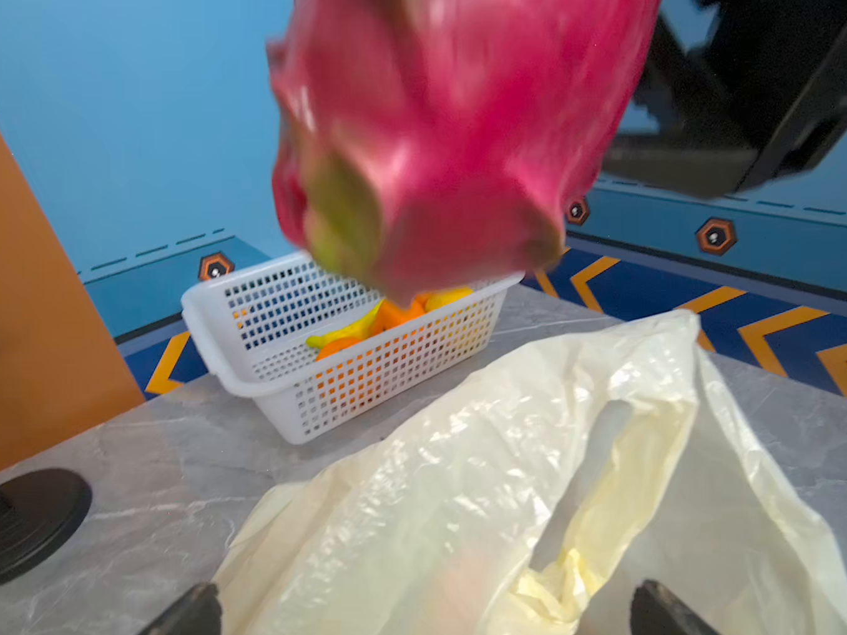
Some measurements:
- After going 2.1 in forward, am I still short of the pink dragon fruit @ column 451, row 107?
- no
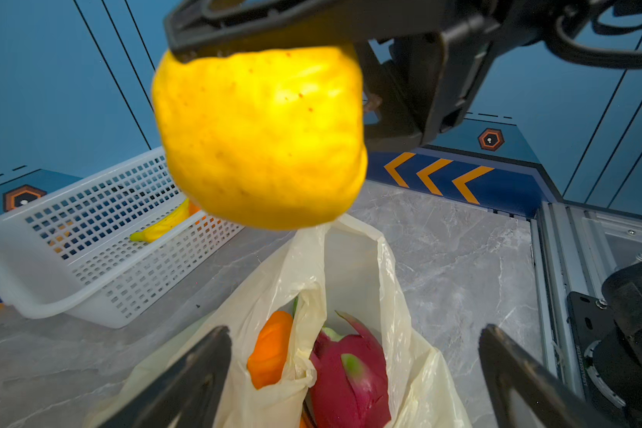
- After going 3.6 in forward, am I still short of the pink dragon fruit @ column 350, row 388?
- no
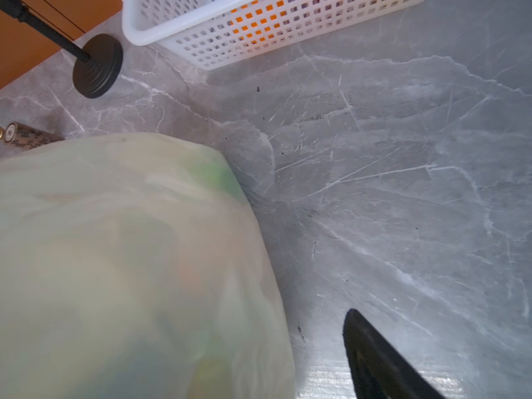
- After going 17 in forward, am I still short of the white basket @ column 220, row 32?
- no
